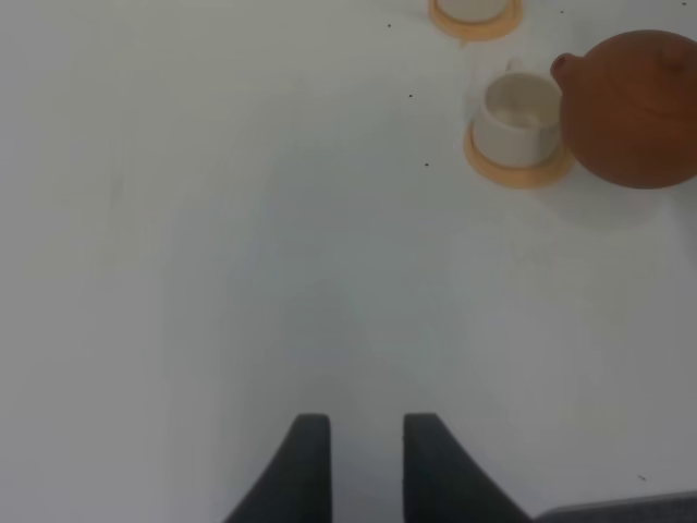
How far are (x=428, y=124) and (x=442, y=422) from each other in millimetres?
212

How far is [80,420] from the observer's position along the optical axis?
39.0 centimetres

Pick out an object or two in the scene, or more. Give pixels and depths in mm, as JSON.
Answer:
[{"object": "orange coaster", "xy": [512, 175], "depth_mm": 438}]

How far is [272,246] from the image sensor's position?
1.419 ft

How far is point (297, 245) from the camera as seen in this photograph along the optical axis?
43.2 centimetres

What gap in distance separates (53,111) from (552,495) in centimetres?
43.3

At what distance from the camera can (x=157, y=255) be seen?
1.433 ft

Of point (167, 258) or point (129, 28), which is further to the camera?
point (129, 28)

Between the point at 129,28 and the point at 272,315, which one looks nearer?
the point at 272,315

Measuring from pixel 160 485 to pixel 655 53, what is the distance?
0.355m

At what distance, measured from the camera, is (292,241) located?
434mm

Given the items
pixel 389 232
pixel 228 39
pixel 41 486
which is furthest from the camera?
pixel 228 39

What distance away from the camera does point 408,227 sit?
16.95 inches

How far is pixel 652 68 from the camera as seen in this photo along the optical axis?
353mm

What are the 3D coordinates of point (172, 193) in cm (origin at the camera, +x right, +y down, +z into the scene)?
(-12.1, -4.5, 46.0)

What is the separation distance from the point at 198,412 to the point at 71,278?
0.428 ft

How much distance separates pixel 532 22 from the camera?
0.513m

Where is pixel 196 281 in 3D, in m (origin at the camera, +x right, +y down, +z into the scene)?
(-0.097, 0.015, 0.425)
